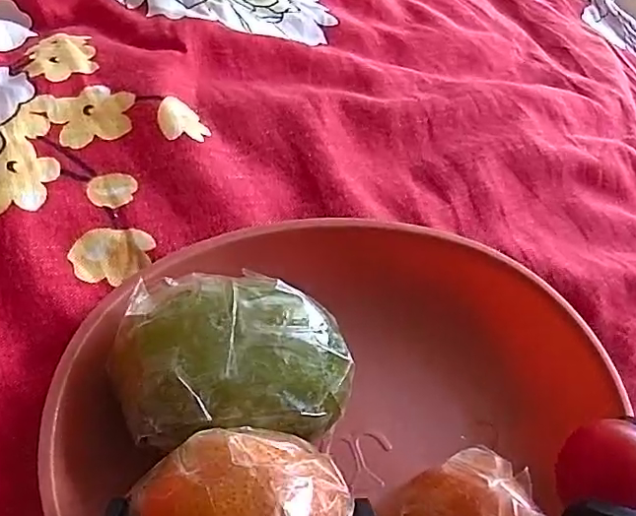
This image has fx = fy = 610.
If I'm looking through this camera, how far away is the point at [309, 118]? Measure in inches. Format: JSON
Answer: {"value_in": 8.5}
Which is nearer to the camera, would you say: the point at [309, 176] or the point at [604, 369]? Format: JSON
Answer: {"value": "point at [604, 369]"}
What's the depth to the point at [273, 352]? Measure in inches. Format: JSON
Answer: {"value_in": 5.0}
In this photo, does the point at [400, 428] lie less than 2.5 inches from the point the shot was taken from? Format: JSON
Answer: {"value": false}
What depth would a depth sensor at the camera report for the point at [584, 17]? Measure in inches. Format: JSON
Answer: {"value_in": 17.1}
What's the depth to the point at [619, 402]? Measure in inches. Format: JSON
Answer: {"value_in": 6.3}
